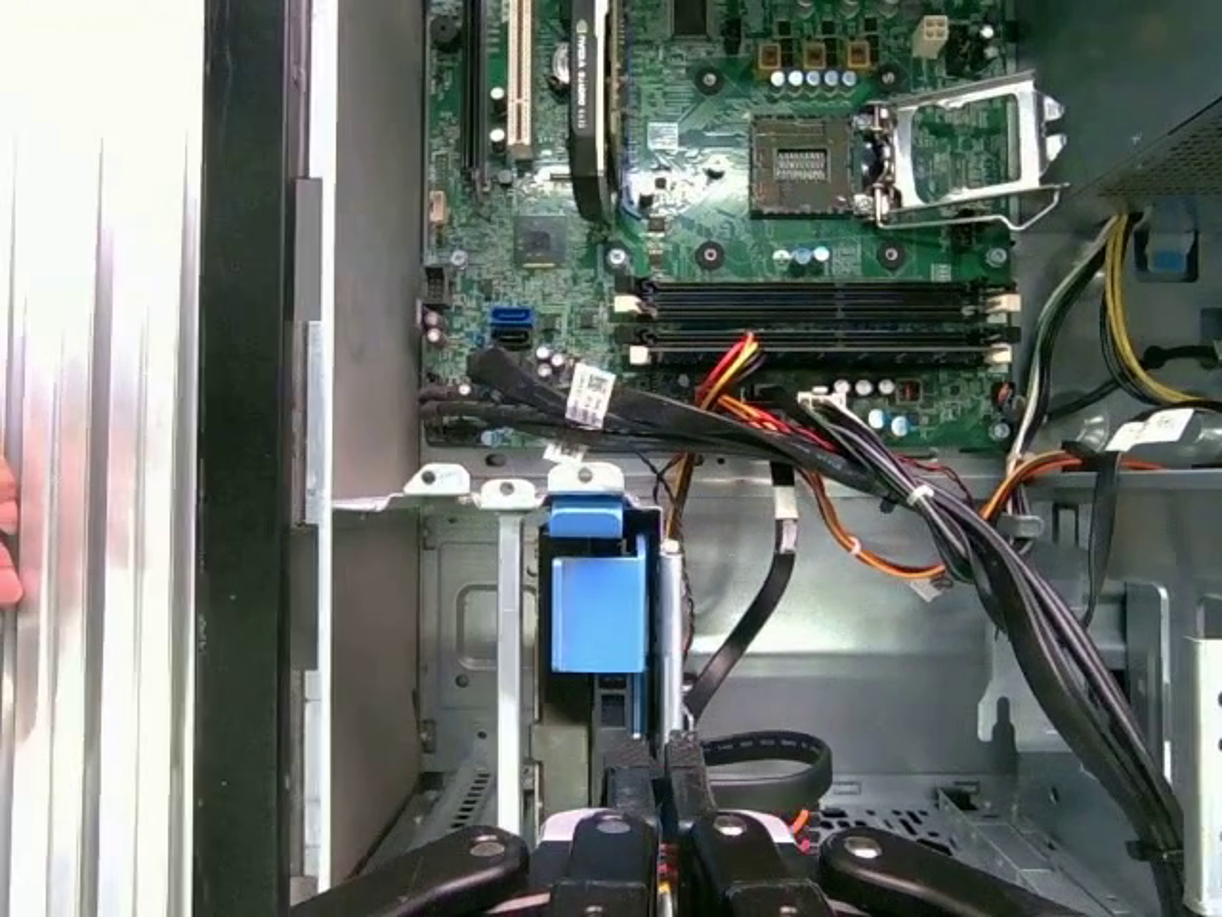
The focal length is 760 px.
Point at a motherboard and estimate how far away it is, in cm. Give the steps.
Position in the image: (655, 170)
Endpoints: (428, 224), (1005, 224)
Span in pixels = 1005 - 428 = 577 px
Actual span ~ 23.8 cm
Depth = focal length * actual span / span in pixels = 760 * 23.8 / 577 = 31.3 cm
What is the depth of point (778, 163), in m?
0.314
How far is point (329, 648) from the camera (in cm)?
16.5
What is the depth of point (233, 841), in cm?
15.7
